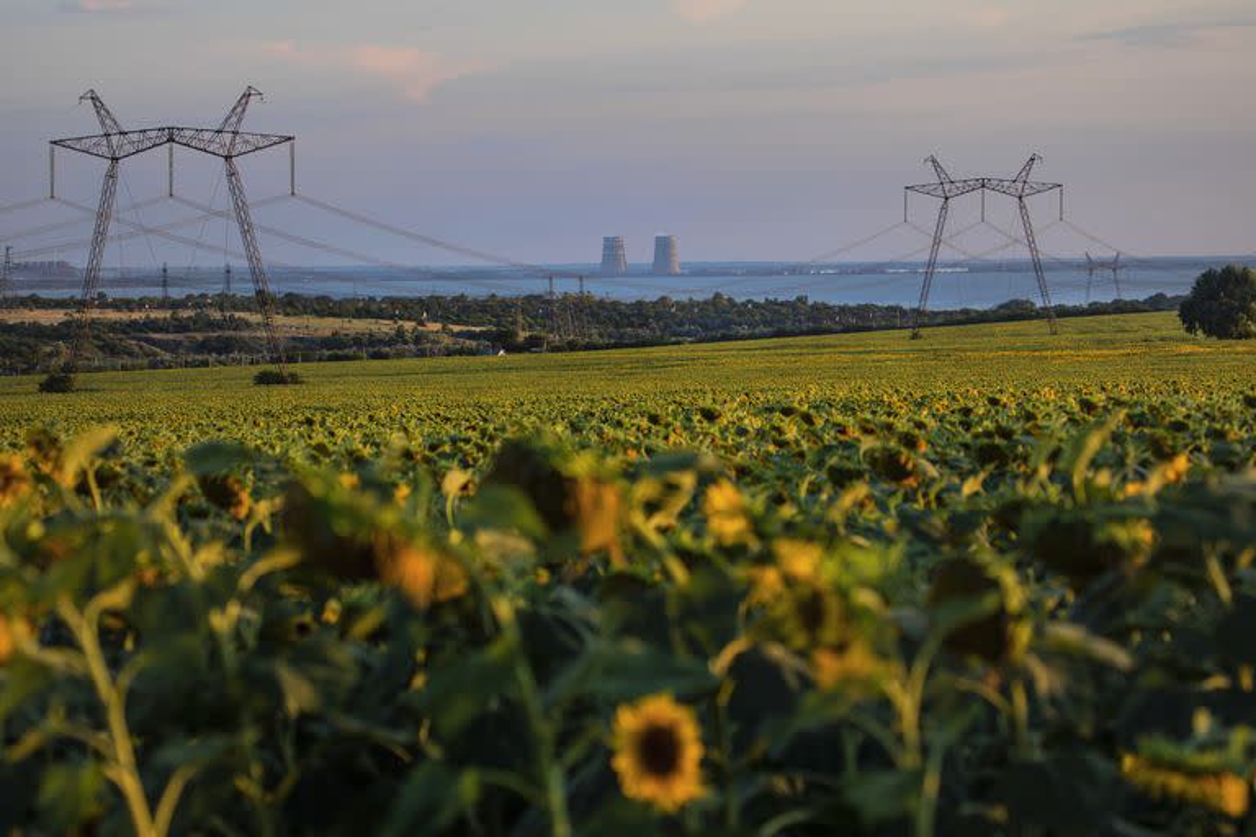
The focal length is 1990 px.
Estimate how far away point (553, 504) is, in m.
3.039
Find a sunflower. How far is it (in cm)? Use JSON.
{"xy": [658, 752], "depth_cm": 258.6}
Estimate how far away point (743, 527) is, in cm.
322.0
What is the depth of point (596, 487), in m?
2.986
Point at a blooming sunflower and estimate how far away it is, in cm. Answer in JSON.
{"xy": [1189, 785], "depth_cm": 267.3}
